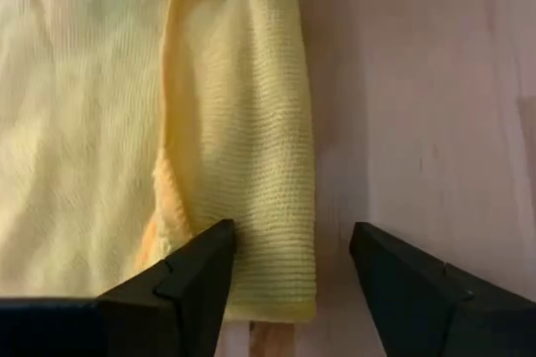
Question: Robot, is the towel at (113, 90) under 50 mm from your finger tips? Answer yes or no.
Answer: no

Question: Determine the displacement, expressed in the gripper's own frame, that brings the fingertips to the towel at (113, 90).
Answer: left 72 mm, up 46 mm, forward 33 mm

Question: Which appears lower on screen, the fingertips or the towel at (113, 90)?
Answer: the fingertips

